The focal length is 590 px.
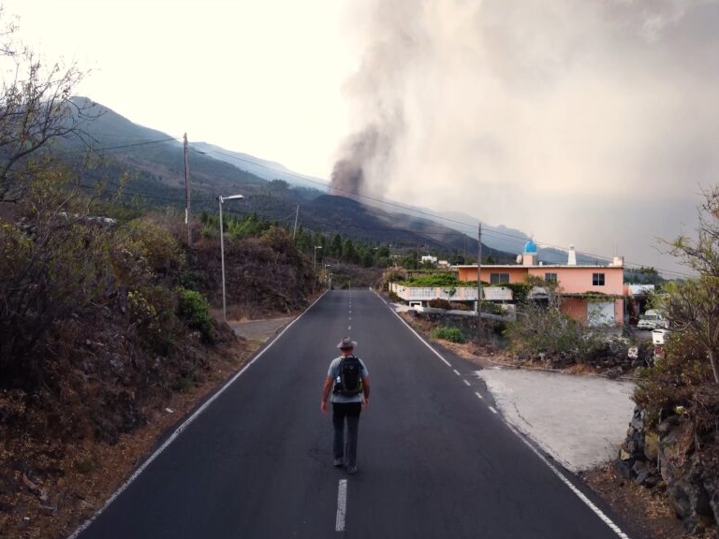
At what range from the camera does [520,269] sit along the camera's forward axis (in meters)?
58.6

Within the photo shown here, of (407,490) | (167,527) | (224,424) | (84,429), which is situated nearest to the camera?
(167,527)

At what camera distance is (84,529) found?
6.04m

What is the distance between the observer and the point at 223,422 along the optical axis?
35.1 feet

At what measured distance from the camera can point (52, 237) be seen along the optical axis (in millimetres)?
7875

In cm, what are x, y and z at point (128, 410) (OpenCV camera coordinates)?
(-393, 240, 1001)

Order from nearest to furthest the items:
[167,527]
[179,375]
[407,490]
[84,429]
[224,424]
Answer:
[167,527] < [407,490] < [84,429] < [224,424] < [179,375]

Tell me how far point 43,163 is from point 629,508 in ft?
28.0

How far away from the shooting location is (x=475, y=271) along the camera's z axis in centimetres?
6200

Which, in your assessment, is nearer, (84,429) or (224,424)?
(84,429)

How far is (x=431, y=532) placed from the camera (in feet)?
19.4

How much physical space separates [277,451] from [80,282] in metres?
3.82

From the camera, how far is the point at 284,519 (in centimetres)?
624

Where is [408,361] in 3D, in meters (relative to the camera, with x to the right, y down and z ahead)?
(1.62, 3.05, 19.43)

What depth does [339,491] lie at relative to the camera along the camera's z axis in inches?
279

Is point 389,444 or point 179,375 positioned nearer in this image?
point 389,444

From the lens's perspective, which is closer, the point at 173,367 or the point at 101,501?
the point at 101,501

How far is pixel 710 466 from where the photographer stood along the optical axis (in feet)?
19.6

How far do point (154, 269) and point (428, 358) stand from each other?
11.6 m

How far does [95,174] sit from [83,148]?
23.7 inches

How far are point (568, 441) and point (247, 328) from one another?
74.0 feet

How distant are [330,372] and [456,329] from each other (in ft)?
68.7

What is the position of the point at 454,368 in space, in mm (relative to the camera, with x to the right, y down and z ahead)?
(2945, 3063, 18248)
